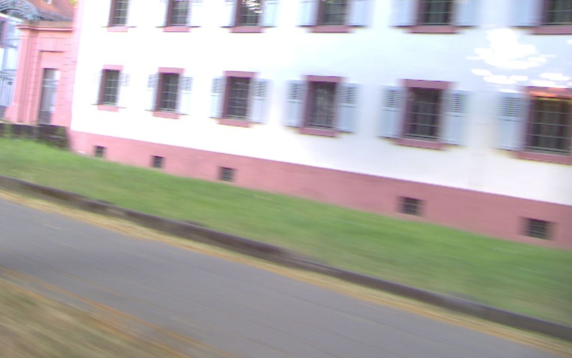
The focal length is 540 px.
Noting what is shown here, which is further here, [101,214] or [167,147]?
[167,147]

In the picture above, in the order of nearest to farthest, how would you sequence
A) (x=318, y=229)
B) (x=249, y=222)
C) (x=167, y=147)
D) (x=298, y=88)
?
(x=249, y=222) < (x=318, y=229) < (x=298, y=88) < (x=167, y=147)

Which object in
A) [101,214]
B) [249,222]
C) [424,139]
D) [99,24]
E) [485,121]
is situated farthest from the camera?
[99,24]

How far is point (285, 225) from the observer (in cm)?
856

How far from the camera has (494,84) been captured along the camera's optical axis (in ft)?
44.5

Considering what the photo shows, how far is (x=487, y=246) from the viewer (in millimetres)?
9574

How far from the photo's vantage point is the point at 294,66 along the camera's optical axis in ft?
53.7

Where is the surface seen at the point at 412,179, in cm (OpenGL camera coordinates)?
(343, 0, -1464)

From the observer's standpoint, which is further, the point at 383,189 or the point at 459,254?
the point at 383,189

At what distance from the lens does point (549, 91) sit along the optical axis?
42.4 ft

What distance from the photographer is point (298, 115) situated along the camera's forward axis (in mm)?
16259

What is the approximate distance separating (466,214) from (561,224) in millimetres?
2139

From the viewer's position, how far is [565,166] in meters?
12.8

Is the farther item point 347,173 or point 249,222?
point 347,173

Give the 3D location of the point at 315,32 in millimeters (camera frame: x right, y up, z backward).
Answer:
(890, 4280, -16050)

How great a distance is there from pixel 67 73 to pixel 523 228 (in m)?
18.2

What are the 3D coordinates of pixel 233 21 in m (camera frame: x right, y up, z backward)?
(-1.75, 5.06, -17.60)

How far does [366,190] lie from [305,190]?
74.7 inches

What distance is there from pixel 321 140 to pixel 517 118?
212 inches

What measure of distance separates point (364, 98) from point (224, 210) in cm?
710

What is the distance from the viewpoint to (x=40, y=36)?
23.1 m

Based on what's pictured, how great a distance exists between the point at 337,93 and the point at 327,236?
10.4 metres

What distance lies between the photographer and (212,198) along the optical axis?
442 inches
